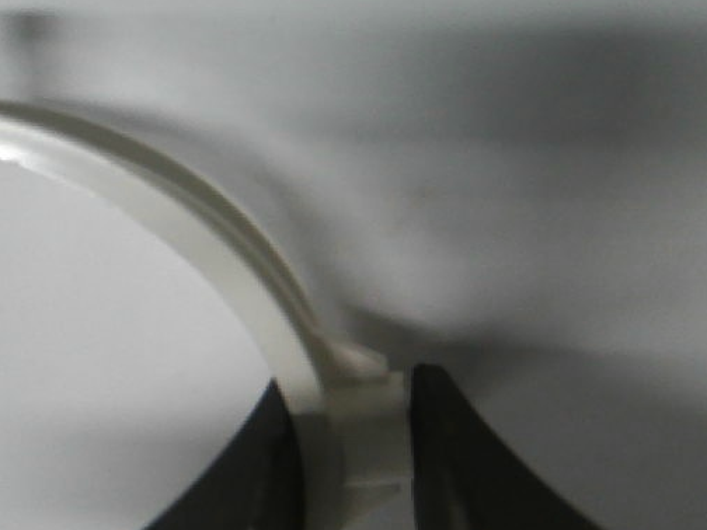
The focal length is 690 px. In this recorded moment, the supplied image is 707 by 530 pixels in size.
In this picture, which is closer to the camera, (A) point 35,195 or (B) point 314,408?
(B) point 314,408

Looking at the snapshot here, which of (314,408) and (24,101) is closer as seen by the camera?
(314,408)

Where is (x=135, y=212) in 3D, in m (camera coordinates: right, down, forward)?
(-0.030, -0.007, 0.096)

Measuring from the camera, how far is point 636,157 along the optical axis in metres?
0.120

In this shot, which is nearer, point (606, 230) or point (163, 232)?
point (163, 232)

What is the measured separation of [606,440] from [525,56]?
7.2 cm

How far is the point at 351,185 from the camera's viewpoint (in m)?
0.124

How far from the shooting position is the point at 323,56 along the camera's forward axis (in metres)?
0.120

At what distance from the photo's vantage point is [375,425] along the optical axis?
10.3cm

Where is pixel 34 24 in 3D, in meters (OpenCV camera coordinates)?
(-0.057, -0.043, 0.122)

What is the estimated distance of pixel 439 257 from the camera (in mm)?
126

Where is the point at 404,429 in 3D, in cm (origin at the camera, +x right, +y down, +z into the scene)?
(0.8, 2.5, 10.4)

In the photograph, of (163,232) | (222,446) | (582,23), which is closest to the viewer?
(163,232)

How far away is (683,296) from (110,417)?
0.360 feet

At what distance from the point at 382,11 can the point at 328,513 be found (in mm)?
82

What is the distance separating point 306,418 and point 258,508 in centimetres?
2.4

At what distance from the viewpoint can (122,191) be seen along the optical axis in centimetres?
9.5

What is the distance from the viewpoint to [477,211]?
124 millimetres

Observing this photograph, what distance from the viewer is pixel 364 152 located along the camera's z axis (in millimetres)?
123

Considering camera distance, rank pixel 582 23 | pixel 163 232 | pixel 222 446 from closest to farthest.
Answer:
pixel 163 232
pixel 582 23
pixel 222 446

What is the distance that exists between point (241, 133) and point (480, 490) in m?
0.075

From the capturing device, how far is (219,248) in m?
0.095

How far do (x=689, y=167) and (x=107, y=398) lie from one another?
0.379 ft
